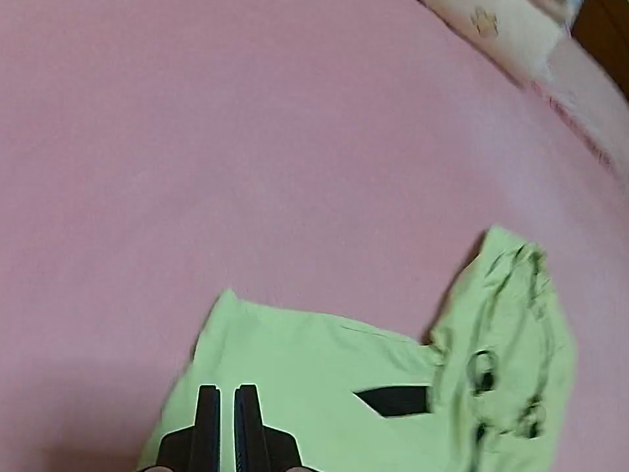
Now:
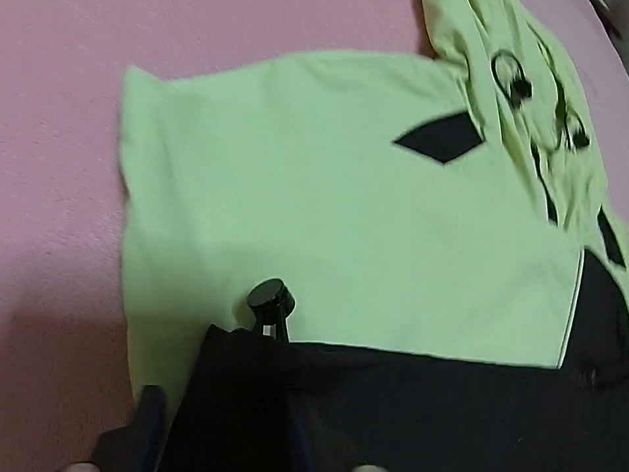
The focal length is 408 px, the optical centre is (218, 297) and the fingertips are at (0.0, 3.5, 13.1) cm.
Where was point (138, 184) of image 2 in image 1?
[199, 357]
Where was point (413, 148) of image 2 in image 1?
[365, 400]
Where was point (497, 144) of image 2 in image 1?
[442, 416]
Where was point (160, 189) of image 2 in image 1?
[210, 365]
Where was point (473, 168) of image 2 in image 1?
[407, 427]
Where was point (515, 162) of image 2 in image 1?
[455, 432]
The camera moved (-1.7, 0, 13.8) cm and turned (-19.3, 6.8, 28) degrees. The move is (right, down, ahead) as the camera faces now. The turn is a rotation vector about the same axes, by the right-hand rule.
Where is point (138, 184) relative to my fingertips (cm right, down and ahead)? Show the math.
In image 1: (199, 357)
Lens distortion: too large to triangulate
Depth: about 15.5 cm
Right of the camera: about -3.2 cm
Down from the camera: about -4.5 cm
From the fingertips = (right, down, depth) - fingertips = (-3.2, -4.5, 15.5) - (0.0, 3.5, 13.1) = (-3.2, -8.0, 2.4) cm
Would the fingertips close on that exact spot? no
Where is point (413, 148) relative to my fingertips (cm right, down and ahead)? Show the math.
In image 1: (365, 400)
Lens distortion: large, but it mostly cancels out here
Corrected for the turn = (365, 400) rotated by (19.3, -6.8, -28) degrees = (311, 198)
Disparity in x = 311 - 413 = -102 px
Pixels from centre = 311 - 218 = 93 px
Depth = (focal length * move right - pixels from centre * move ahead) / disparity = (408 * (-1.7) - 93 * 13.8) / (-102) = (-693.6 - 1283.4) / (-102) = -1977 / (-102) = 19.4 cm
Right of the camera: about 10.7 cm
Down from the camera: about -8.1 cm
From the fingertips = (right, down, depth) - fingertips = (10.7, -8.1, 19.4) - (0.0, 3.5, 13.1) = (10.7, -11.6, 6.3) cm
Would the fingertips close on that exact spot? no
